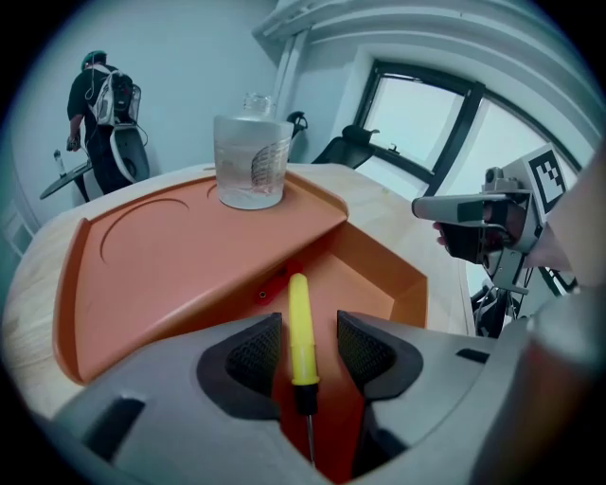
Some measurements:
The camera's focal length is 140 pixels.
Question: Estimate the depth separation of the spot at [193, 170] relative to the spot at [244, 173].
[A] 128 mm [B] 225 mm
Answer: B

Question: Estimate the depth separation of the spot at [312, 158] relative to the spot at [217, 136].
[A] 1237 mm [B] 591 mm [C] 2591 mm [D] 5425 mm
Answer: A

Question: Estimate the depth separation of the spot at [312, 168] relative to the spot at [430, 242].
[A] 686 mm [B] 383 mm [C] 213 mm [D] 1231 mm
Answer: C

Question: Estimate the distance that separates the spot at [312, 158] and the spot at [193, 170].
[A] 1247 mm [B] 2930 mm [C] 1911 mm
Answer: A

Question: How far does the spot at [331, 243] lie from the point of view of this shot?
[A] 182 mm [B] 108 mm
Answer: A

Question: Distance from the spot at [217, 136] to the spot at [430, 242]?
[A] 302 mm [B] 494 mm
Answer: B

